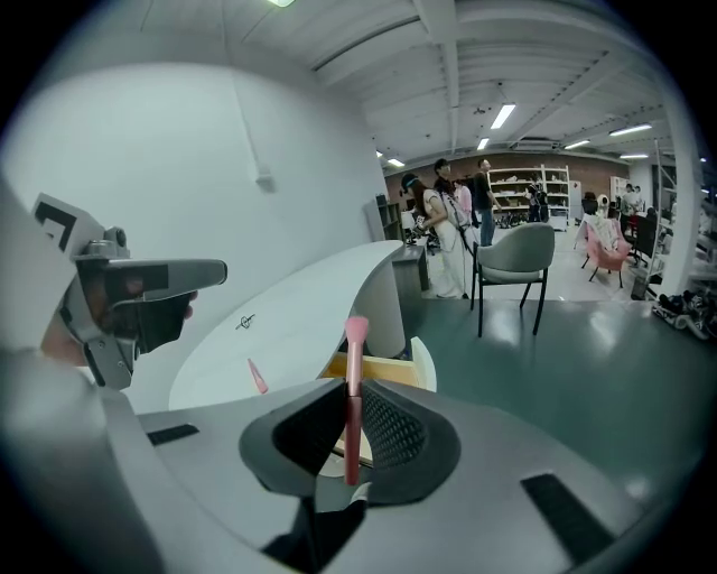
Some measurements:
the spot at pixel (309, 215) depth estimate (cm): 102
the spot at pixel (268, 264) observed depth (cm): 81
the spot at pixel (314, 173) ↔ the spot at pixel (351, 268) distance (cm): 86
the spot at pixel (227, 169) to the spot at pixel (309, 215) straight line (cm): 54
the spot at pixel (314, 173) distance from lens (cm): 103
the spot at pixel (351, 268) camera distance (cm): 69
